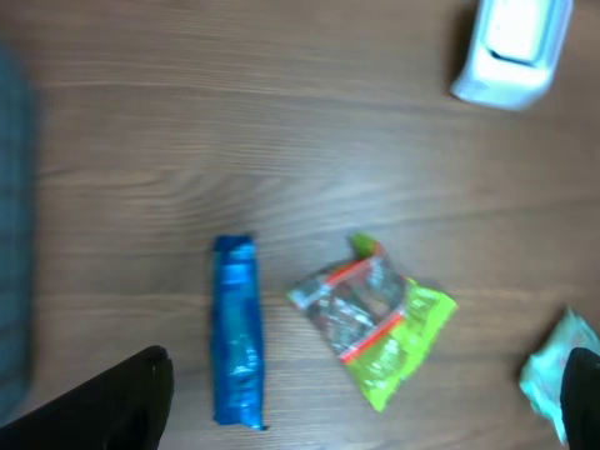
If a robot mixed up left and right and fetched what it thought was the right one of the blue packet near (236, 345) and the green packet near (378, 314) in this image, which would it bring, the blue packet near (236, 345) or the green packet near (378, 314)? The blue packet
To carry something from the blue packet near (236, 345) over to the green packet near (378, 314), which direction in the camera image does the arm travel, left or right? Right
